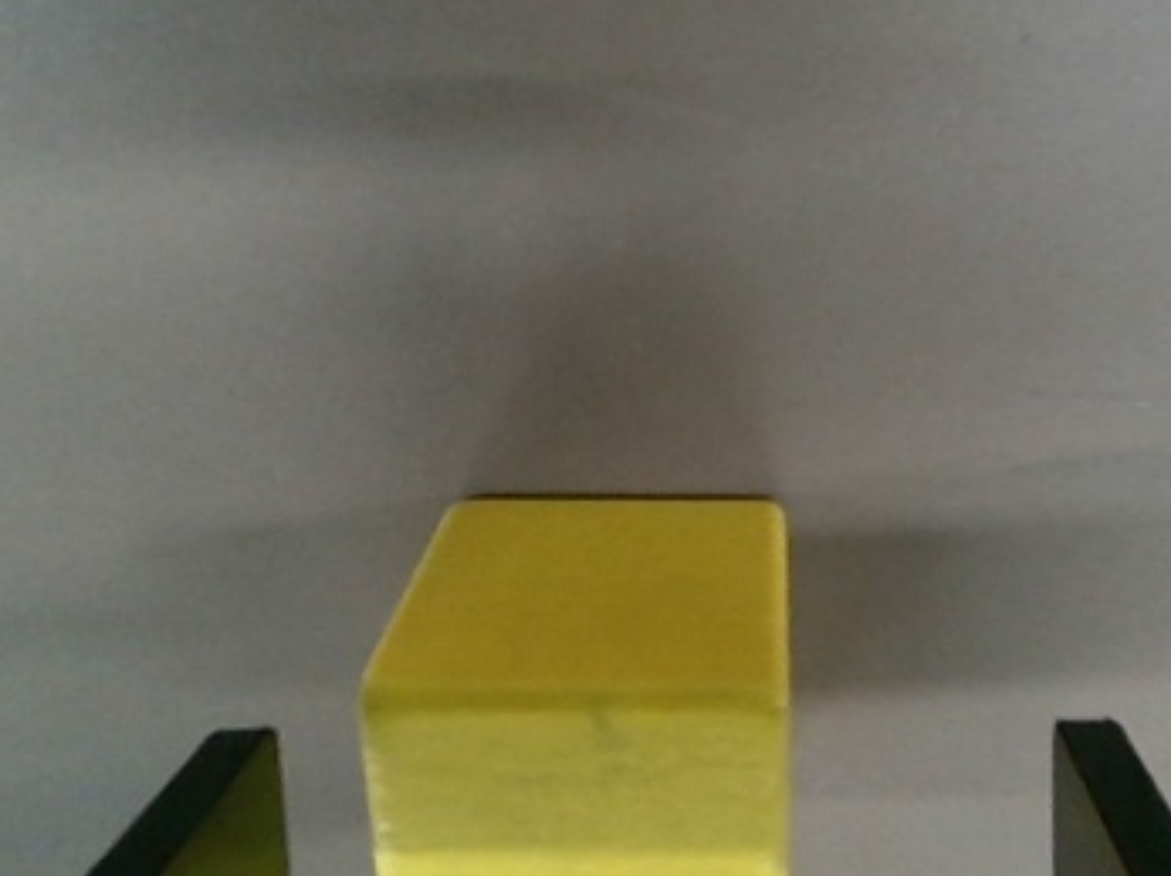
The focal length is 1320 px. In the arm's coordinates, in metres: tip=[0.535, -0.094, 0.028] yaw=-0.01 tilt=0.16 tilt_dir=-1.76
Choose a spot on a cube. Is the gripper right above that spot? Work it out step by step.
Cube: at (577, 759)
Going straight down, the gripper lands at: (669, 749)
Error right in the picture ≈ -0.008 m
Error up in the picture ≈ 0.011 m
Picture right, in the arm's axes = (cos(yaw), sin(yaw)) = (cos(-0.01), sin(-0.01)) = (1.000, -0.010)
Picture up, in the arm's axes = (-sin(yaw), cos(yaw)) = (0.010, 1.000)
Move = error right × picture right + error up × picture up = -0.008 × (1.000, -0.010) + 0.011 × (0.010, 1.000) = (-0.008, 0.011) m
New position = tip + move = (0.535, -0.094) + (-0.008, 0.011) = (0.527, -0.083) m
Length of the move = √((-0.008)² + 0.011²) = 0.014 m
Lined up (within 0.02 m)? 0.014 < 0.02, so yes
